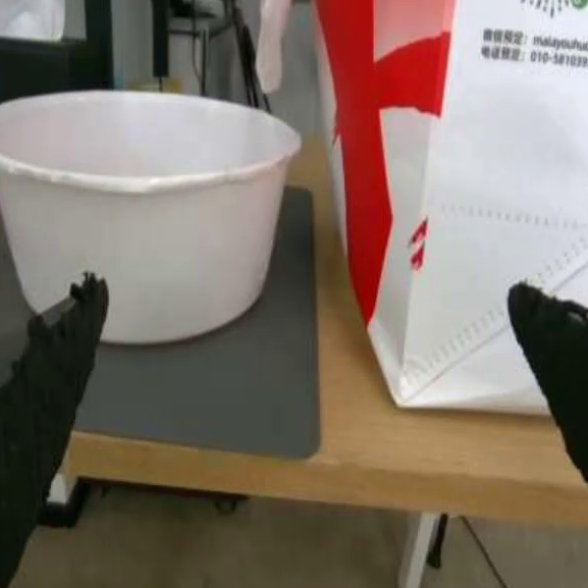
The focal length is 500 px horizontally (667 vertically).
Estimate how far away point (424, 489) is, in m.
0.278
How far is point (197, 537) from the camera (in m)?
1.208
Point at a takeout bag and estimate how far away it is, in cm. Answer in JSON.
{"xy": [541, 95], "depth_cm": 25.0}
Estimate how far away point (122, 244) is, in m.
0.290
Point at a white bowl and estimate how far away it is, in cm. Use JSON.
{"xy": [150, 192], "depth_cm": 27.3}
